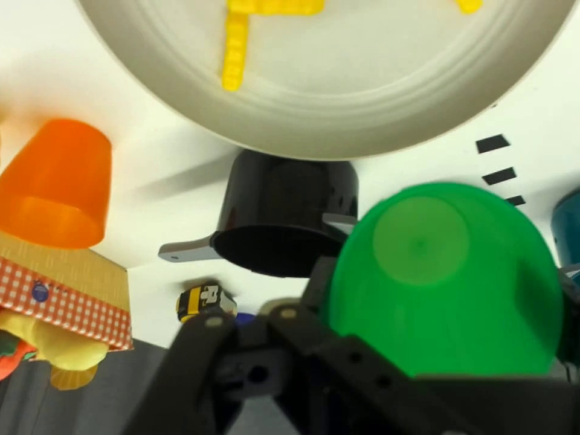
To approach the green cup @ 446,293, should a gripper at the image's centre head left or right in the picture?
Answer: right
If the green cup @ 446,293 started tipping sideways toward the orange cup @ 32,216, which side of the green cup @ 446,293, right or left as the camera sees it, would need a brace?
Answer: left
Would the orange cup @ 32,216 need a longer hook than the green cup @ 446,293 to pull it in to the camera?
Answer: yes
If a second camera were placed far out along the first camera's view direction, facing back at it, which object would it see as more distant, the orange cup @ 32,216 or the green cup @ 446,293?
Answer: the green cup
Using the usual image convention with the origin at the top-left corner, which has a smaller row index: the orange cup @ 32,216 or the green cup @ 446,293?
Answer: the orange cup
